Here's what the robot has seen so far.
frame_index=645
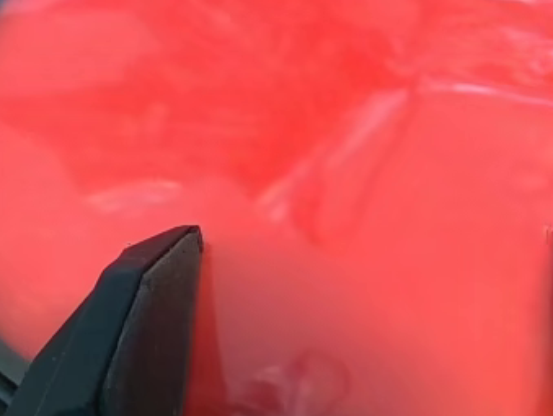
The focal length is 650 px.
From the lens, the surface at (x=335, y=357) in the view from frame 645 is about 11.6 cm away.
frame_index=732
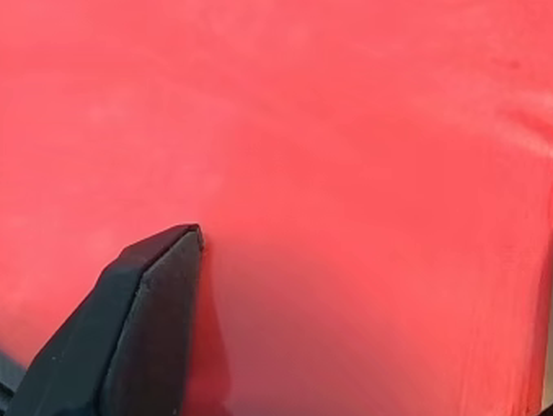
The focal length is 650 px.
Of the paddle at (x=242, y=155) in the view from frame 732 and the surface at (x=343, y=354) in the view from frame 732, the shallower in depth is the surface at (x=343, y=354) in the view from frame 732.
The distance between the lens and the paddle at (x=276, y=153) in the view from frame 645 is 13.8 cm.
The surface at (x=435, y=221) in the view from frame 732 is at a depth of 12.5 cm.
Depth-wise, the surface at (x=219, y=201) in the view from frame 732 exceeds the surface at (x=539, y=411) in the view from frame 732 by 2.7 cm.
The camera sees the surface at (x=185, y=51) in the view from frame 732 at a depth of 15.1 cm.
